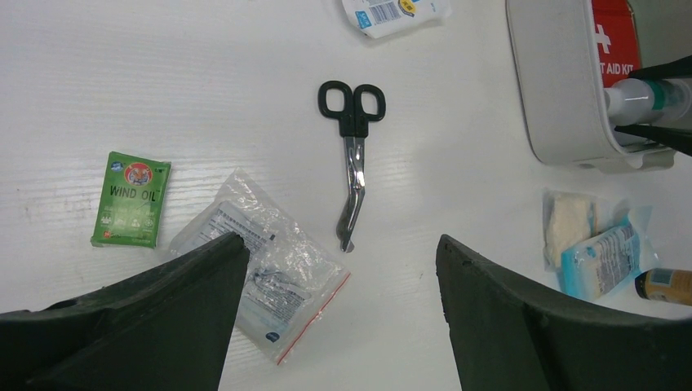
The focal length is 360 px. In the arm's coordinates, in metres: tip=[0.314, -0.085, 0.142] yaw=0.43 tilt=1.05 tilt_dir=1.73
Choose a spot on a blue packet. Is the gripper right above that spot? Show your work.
Blue packet: pixel (601, 261)
Spot straight below the gripper: (274, 236)
Gap right in the image: about 0.387 m
Gap up in the image: about -0.030 m
Image right, in the arm's axes = (cos(yaw), sin(yaw)) = (cos(0.43), sin(0.43)) = (0.909, 0.417)
Image up, in the arm's axes = (-sin(yaw), cos(yaw)) = (-0.417, 0.909)
Move = gap right * image right + gap up * image up = 0.387 * (0.909, 0.417) + (-0.030) * (-0.417, 0.909) = (0.364, 0.134) m
Goal = tip + move = (0.314, -0.085) + (0.364, 0.134) = (0.678, 0.049) m
Distance to move = sqrt(0.364^2 + 0.134^2) = 0.388 m
Lined up (within 0.02 m)? 0.388 >= 0.02, so no
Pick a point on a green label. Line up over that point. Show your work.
Green label: pixel (135, 179)
Spot straight below the gripper: (274, 236)
Gap right in the image: about -0.092 m
Gap up in the image: about 0.035 m
Image right, in the arm's axes = (cos(yaw), sin(yaw)) = (cos(0.43), sin(0.43)) = (0.909, 0.417)
Image up, in the arm's axes = (-sin(yaw), cos(yaw)) = (-0.417, 0.909)
Move = gap right * image right + gap up * image up = -0.092 * (0.909, 0.417) + 0.035 * (-0.417, 0.909) = (-0.098, -0.007) m
Goal = tip + move = (0.314, -0.085) + (-0.098, -0.007) = (0.216, -0.092) m
Distance to move = sqrt((-0.098)^2 + (-0.007)^2) = 0.098 m
Already lined up (within 0.02 m)? 0.098 >= 0.02, so no
